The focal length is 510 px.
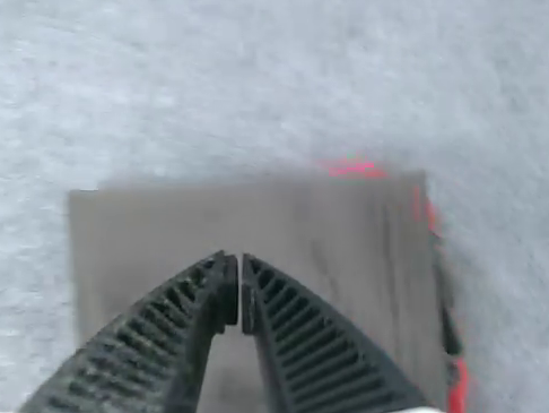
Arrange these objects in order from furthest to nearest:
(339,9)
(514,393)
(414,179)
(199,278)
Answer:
(339,9) > (514,393) > (414,179) > (199,278)

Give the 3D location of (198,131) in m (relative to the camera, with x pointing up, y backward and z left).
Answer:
(0.042, -0.287, 0.043)

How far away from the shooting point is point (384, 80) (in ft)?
0.985

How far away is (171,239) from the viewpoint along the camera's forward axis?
0.243 m

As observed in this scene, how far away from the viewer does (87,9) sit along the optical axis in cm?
29.5

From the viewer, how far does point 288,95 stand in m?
0.294

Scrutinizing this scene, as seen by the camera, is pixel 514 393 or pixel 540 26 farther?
pixel 540 26

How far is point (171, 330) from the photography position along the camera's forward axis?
0.341 feet

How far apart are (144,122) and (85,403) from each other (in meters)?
0.221

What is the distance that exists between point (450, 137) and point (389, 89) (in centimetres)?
4.4

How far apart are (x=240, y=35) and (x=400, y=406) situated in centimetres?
25.6

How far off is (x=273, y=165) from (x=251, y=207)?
0.177 feet

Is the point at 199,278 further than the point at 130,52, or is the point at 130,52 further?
the point at 130,52

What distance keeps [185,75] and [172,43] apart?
2.1cm

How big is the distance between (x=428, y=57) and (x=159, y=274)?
199mm

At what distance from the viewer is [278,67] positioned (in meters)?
0.297

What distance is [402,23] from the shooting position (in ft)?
1.010

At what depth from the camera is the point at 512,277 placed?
285mm

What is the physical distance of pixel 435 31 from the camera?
0.308m

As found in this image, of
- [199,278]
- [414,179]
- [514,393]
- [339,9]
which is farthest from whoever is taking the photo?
[339,9]

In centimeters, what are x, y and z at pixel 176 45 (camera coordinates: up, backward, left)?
(9.3, -29.5, 5.7)

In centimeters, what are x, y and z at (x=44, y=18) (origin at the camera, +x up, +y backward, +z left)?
(10.8, -29.2, 13.2)

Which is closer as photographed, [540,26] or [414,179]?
[414,179]
